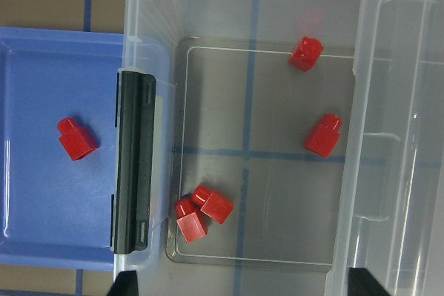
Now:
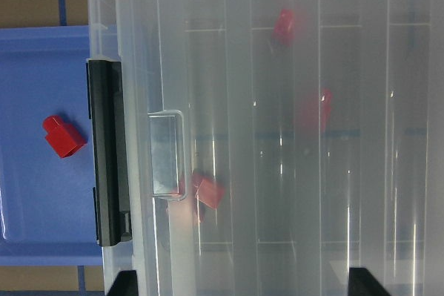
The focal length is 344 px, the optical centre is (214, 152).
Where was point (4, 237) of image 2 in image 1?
[5, 235]
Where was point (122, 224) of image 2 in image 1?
[138, 233]
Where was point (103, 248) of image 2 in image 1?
[116, 255]
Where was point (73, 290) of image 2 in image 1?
[69, 293]
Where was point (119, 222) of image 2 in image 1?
[135, 231]
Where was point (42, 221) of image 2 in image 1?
[45, 222]
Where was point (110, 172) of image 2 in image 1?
[132, 181]
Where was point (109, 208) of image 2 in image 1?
[127, 216]
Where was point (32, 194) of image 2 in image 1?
[38, 194]
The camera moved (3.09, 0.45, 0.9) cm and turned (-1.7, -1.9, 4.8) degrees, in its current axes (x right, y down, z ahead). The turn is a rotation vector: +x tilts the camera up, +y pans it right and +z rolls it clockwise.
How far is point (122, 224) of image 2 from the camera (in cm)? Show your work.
In image 1: (138, 233)
Lens distortion: small
Corrected for the turn = (138, 233) rotated by (1.7, 1.9, -4.8) degrees = (157, 227)
Shift in x = 157 − 122 = 35 px
Pixels from centre = 157 − 214 = -57 px
Depth = (focal length × move right − pixels from centre × move ahead) / shift = (344 × 3.09 − (-57) × 0.9) / 35 = (1062.96 − (-51.3)) / 35 = 1114.26 / 35 = 31.8 cm
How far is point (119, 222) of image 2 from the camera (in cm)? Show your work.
In image 1: (135, 231)
Lens distortion: small
Corrected for the turn = (135, 231) rotated by (1.7, 1.9, -4.8) degrees = (154, 226)
Shift in x = 154 − 119 = 35 px
Pixels from centre = 154 − 214 = -60 px
Depth = (focal length × move right − pixels from centre × move ahead) / shift = (344 × 3.09 − (-60) × 0.9) / 35 = (1062.96 − (-54)) / 35 = 1116.96 / 35 = 31.9 cm
